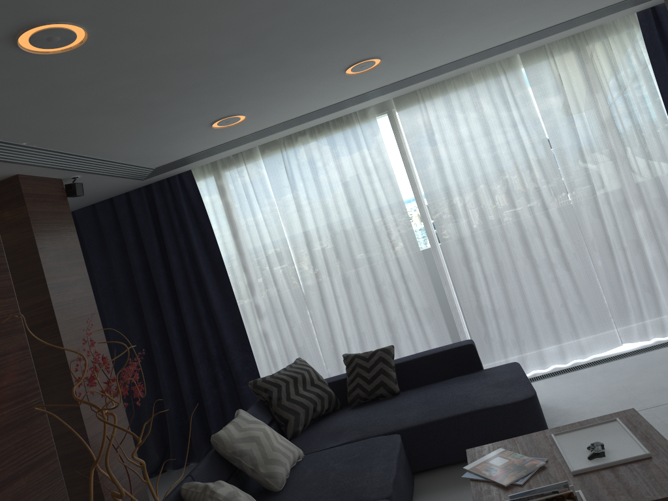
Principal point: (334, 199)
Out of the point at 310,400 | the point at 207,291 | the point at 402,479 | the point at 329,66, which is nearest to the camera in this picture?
the point at 402,479

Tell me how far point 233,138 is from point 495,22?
216 cm

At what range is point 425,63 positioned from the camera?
420 cm

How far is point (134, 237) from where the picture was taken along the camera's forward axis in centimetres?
539

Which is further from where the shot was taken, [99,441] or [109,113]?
[99,441]

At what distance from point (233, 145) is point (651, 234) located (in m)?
3.48

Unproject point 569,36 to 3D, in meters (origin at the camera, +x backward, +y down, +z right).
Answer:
(-4.77, -1.35, 1.95)

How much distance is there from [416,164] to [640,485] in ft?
10.6

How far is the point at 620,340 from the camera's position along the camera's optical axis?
4.64 meters

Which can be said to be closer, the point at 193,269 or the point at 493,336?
the point at 493,336

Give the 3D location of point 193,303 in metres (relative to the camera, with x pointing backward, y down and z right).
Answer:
(-5.26, 0.96, -1.28)

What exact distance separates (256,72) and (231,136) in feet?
4.32

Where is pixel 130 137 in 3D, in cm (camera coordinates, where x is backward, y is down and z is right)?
(-376, -40, -133)

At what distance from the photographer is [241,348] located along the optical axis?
5180mm

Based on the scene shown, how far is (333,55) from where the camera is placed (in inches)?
134

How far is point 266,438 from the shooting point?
128 inches

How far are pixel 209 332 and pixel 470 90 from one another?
3.14 meters

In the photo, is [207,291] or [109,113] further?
[207,291]

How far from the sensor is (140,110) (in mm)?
3314

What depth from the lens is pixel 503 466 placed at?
2473mm

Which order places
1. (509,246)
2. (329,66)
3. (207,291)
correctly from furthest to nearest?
1. (207,291)
2. (509,246)
3. (329,66)

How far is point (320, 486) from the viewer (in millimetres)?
2962

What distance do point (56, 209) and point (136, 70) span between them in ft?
5.82
